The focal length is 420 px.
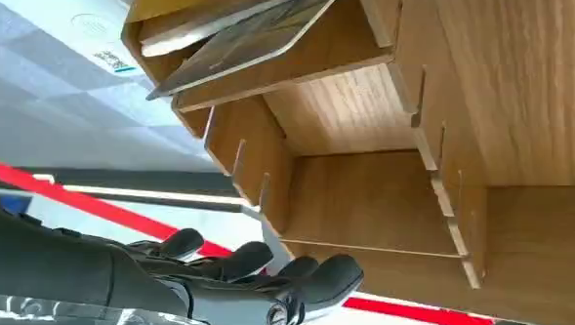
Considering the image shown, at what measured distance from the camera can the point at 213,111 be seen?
0.662 ft

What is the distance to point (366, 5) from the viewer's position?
0.353 ft

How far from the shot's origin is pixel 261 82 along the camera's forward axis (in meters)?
0.145

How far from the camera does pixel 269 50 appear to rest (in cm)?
8.8

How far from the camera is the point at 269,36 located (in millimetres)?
97

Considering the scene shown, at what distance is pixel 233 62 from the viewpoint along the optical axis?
0.094 m

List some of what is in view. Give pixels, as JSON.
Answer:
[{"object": "thin card", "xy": [253, 35]}]

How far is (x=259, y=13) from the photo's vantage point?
0.124m

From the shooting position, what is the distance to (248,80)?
5.90 inches

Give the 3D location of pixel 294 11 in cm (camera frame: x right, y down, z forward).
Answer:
(0.1, -3.7, 10.4)
